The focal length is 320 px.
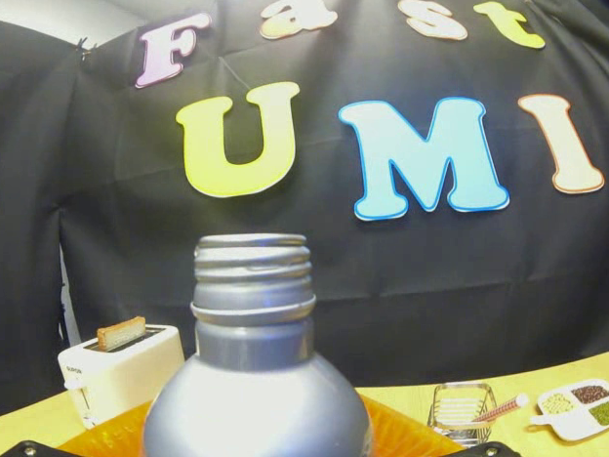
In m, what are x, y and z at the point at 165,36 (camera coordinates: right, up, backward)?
(-0.439, 0.791, -0.843)

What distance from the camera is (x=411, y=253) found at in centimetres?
60.3

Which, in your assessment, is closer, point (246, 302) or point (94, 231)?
point (246, 302)

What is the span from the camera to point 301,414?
62 mm

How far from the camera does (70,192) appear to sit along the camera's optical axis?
33.17 inches

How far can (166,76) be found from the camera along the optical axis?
806mm

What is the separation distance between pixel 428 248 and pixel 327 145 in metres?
0.317

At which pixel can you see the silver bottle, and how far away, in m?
(255, 420), 0.059 m

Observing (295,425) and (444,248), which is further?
(444,248)

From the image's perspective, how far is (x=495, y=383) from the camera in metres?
0.431

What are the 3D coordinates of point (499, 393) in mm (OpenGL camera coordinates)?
(334, -287, -385)

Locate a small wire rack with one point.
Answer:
(460,410)

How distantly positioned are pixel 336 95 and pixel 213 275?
2.333 ft

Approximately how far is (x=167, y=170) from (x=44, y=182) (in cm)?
55.0

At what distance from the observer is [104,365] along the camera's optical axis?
0.318m

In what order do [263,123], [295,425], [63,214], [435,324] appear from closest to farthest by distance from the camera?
[295,425] → [435,324] → [263,123] → [63,214]

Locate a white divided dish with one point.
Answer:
(582,410)

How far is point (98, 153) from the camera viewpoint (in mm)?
827

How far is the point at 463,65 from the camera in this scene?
2.048 feet

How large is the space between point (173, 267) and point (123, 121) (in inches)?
21.81

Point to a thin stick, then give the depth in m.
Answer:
(504, 408), 0.197 m
